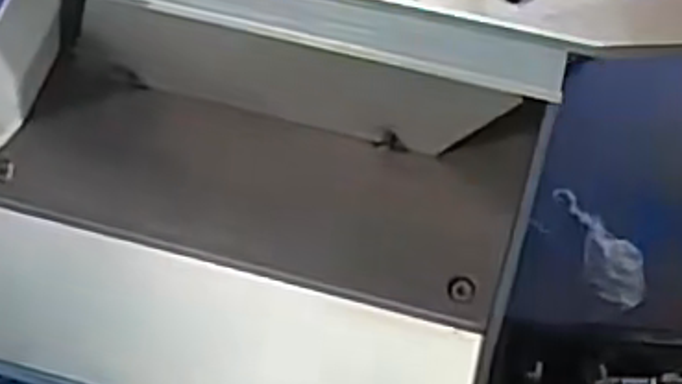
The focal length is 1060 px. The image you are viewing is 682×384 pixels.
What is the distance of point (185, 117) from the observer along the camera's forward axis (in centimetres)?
38.0

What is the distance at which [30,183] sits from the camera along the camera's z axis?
0.38 meters

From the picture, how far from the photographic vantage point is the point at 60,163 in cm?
38.0

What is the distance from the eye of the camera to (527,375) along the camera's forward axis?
1.599 feet

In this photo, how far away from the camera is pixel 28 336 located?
1.360 ft

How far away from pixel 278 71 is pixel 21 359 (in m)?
0.16

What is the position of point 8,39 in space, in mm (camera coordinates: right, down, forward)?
(-101, -47, 330)

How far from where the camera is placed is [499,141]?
347 millimetres

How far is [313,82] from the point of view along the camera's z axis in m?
0.36

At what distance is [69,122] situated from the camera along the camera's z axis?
0.38 metres

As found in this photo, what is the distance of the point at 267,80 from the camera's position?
1.200 ft

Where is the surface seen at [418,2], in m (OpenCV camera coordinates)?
(0.018, -0.044, 0.246)

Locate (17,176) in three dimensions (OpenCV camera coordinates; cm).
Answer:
(-11.2, -0.6, 37.7)
